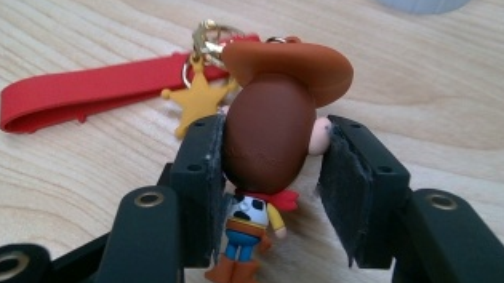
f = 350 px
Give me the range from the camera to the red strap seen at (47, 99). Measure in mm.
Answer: 131 mm
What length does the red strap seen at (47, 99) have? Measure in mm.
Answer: 70 mm
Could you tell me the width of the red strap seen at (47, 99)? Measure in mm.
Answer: 17 mm
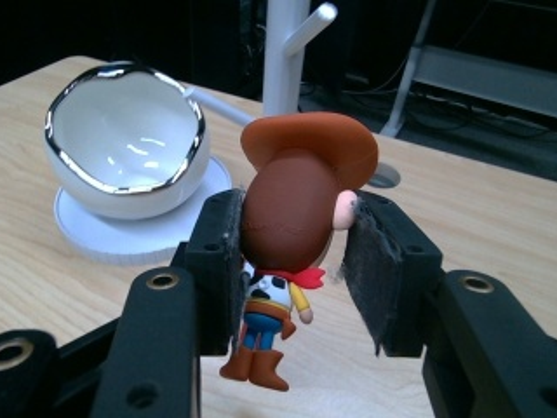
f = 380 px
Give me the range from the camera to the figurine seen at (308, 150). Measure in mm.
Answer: 108 mm
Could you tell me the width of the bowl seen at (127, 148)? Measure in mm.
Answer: 124 mm
